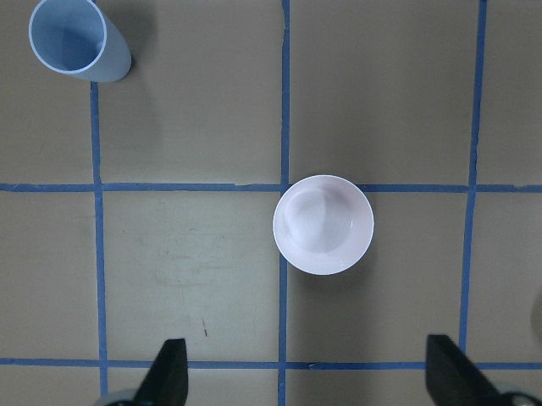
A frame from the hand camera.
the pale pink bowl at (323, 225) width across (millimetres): 121
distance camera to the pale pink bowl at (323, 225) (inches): 20.1
